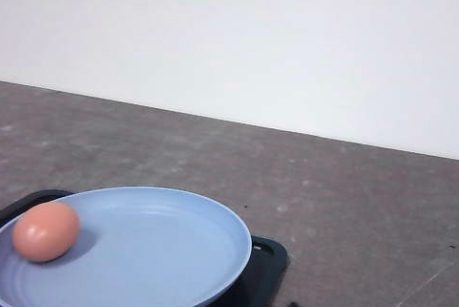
Input: The pinkish-brown egg located at (46, 230) — depth?
Output: 33.2 centimeters, roughly.
Input: is the pinkish-brown egg located at (46, 230) over 7 centimeters wide
(Y/N)
Output: N.
Input: What's the distance between the light blue plate located at (156, 252) and the pinkish-brown egg located at (46, 230)?
Output: Around 8.6 centimeters, point to point.
